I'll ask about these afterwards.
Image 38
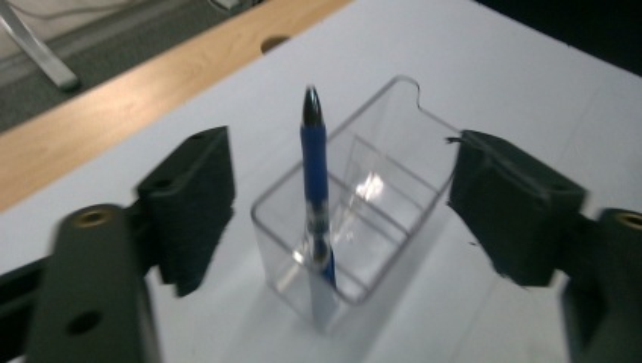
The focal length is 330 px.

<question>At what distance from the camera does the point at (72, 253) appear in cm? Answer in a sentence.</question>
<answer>It's roughly 6.3 cm from the lens.</answer>
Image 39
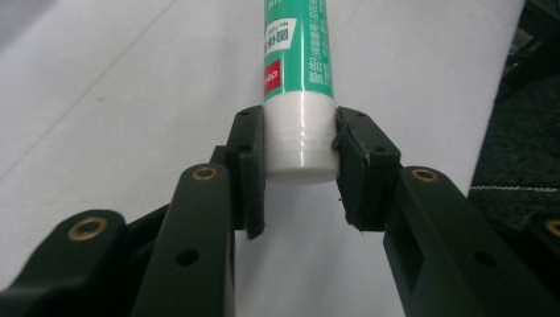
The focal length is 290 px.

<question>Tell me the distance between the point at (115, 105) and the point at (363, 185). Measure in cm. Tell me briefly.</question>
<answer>About 12.6 cm, straight-line.</answer>
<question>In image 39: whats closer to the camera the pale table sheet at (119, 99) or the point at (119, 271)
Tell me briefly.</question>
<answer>Closer: the point at (119, 271)</answer>
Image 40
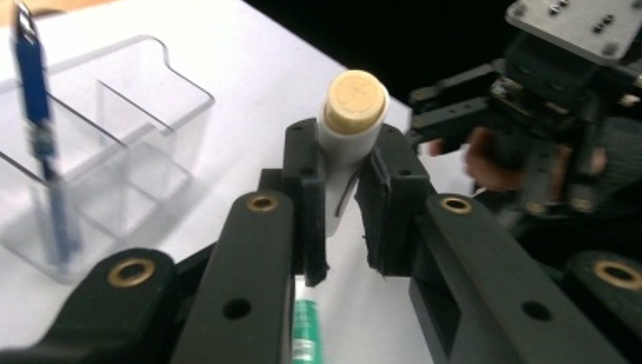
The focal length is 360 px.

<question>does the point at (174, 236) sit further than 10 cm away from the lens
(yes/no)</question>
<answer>yes</answer>
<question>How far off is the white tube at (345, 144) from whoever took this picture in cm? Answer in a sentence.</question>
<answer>It's roughly 9.3 cm from the lens.</answer>
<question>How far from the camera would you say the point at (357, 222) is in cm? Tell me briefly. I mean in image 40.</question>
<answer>Roughly 35.8 cm from the viewpoint.</answer>
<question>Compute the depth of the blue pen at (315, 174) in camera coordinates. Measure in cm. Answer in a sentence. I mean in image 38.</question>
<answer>The camera is 15.0 cm from the blue pen at (315, 174).</answer>
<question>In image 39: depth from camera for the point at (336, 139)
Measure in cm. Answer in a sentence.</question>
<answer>That's 8.5 cm.</answer>
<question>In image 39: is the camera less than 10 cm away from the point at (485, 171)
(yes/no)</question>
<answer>no</answer>
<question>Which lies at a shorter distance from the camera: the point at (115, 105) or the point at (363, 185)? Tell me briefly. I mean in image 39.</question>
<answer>the point at (363, 185)</answer>
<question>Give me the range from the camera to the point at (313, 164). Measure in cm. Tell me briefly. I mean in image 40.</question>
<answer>Estimated at 9.1 cm.</answer>
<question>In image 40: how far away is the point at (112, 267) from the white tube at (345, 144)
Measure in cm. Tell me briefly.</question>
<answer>Around 5.8 cm, point to point.</answer>
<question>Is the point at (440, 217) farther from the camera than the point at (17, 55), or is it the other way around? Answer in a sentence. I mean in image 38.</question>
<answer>The point at (17, 55) lies farther out.</answer>
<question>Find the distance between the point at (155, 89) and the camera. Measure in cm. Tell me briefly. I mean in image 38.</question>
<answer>33.6 cm.</answer>
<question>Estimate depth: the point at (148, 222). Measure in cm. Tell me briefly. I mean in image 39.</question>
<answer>About 6.9 cm.</answer>
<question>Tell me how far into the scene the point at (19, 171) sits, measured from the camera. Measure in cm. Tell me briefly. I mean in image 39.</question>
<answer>About 12.4 cm from the camera.</answer>
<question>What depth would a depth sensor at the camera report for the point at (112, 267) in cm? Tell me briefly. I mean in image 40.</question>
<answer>6.1 cm from the camera.</answer>
